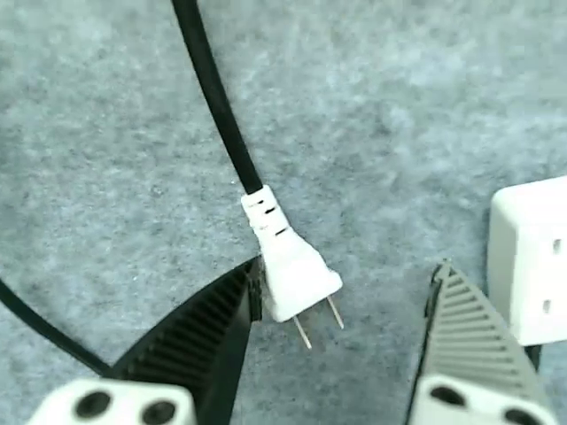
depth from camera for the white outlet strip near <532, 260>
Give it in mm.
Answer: 106 mm
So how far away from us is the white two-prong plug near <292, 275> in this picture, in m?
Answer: 0.12 m
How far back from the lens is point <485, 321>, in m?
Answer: 0.09 m
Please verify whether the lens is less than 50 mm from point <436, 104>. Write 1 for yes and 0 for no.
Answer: 0
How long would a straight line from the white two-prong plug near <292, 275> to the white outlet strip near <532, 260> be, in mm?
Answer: 65 mm
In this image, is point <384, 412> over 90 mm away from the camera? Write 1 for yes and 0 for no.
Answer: 1
